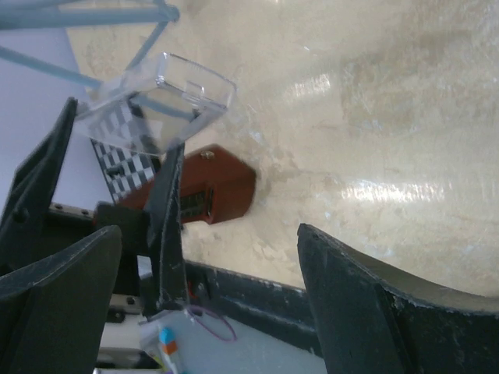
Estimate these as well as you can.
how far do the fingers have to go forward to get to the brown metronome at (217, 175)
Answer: 0.27 m
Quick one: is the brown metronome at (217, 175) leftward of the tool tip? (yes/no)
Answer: no
